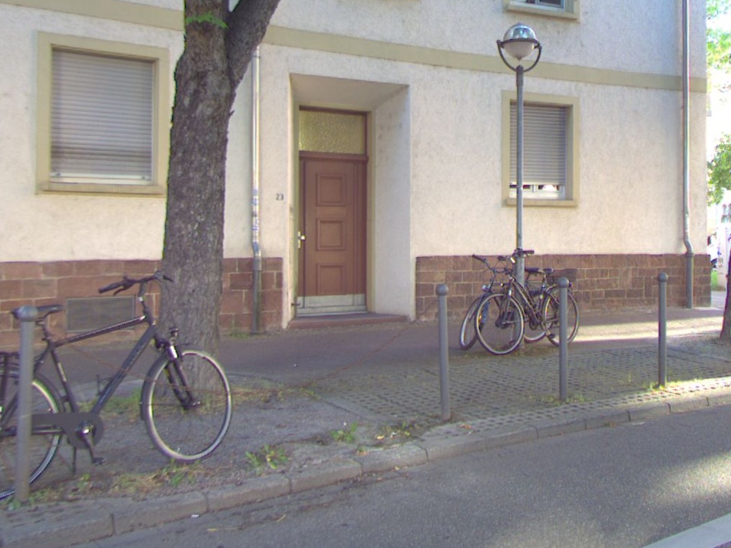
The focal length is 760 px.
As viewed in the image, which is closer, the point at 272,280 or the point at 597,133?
the point at 272,280

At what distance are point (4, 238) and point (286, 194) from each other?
3.45m

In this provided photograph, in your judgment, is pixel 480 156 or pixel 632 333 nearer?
pixel 632 333

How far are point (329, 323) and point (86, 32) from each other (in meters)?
4.75

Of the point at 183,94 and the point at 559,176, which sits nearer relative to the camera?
the point at 183,94

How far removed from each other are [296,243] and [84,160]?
3.16 meters

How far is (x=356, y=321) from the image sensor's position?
1097 cm

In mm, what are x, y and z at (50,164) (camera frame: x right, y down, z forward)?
(-3677, -1244, 9083)

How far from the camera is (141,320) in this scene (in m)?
4.68

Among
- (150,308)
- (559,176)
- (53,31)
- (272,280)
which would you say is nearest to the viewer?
(150,308)

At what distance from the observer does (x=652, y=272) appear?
42.5ft

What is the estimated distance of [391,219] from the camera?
11544 millimetres

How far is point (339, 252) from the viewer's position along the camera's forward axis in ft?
38.2

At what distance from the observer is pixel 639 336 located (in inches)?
387

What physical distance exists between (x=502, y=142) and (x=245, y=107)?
418cm

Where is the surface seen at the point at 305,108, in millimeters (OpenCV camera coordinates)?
(-886, -2370, 11281)

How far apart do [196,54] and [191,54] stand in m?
0.05

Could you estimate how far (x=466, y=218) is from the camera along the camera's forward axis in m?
11.7

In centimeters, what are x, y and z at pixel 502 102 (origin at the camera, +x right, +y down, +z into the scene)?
(219, -261, 1183)

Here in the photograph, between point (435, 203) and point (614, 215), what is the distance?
3410 mm

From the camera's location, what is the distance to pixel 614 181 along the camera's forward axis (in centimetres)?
1272

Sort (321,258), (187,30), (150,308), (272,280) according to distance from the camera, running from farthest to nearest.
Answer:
1. (321,258)
2. (272,280)
3. (187,30)
4. (150,308)

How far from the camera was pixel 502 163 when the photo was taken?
11898 millimetres
